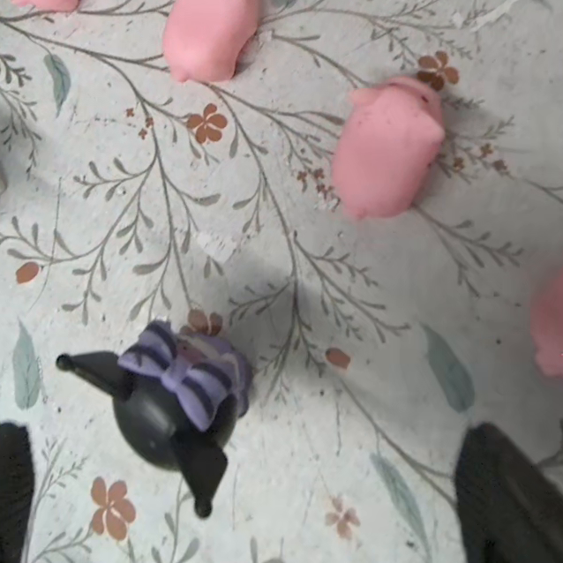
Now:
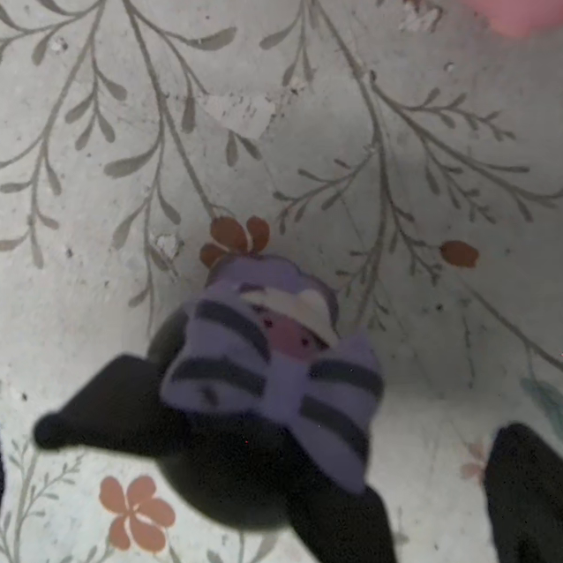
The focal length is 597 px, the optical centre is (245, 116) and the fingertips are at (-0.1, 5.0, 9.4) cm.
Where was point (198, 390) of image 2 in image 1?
[134, 358]
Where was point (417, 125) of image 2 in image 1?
[319, 269]
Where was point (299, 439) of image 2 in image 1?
[179, 397]
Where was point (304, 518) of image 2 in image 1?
[185, 458]
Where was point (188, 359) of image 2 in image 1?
[133, 346]
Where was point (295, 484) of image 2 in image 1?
[174, 425]
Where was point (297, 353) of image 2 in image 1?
[191, 360]
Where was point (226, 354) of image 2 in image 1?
[152, 346]
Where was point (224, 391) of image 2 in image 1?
[147, 362]
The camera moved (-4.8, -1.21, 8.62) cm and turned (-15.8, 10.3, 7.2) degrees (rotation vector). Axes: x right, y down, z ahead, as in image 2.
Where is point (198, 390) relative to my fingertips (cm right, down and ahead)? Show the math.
In image 1: (134, 358)
Lens distortion: small
Without the rotation = (134, 358) rotated by (15.8, -10.3, -7.2) degrees = (51, 206)
Disparity in y = 206 - 390 = -184 px
Pixels from centre = 206 - 116 = 90 px
Depth = (focal length * move down - pixels from centre * move ahead) / disparity = (597 * (-1.21) - 90 * 8.62) / (-184) = (-722.37 - 775.8) / (-184) = -1498.17 / (-184) = 8.1 cm
Right of the camera: about -0.6 cm
Down from the camera: about 3.5 cm
From the fingertips = (right, down, depth) - fingertips = (-0.6, 3.5, 8.1) - (-0.1, 5.0, 9.4) = (-0.5, -1.5, -1.3) cm
Between the fingers? no
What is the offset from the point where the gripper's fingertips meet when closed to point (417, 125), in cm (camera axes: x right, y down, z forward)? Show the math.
In image 1: (319, 269)
Lens distortion: small
Without the rotation = (319, 269) rotated by (15.8, -10.3, -7.2) degrees = (218, 97)
Disparity in x = 218 - 417 = -199 px
Pixels from centre = 218 - 245 = -27 px
Depth = (focal length * move right - pixels from centre * move ahead) / disparity = (597 * (-4.8) - (-27) * 8.62) / (-199) = (-2865.6 - (-232.74)) / (-199) = -2632.86 / (-199) = 13.2 cm
Right of the camera = (x - centre x) * depth / focal length = (417 - 245) * 13.2 / 597 = 3.8 cm
Down from the camera = (y - centre y) * depth / focal length = (125 - 116) * 13.2 / 597 = 0.2 cm
From the fingertips = (right, down, depth) - fingertips = (3.8, 0.2, 13.2) - (-0.1, 5.0, 9.4) = (3.9, -4.8, 3.8) cm
Between the fingers? no
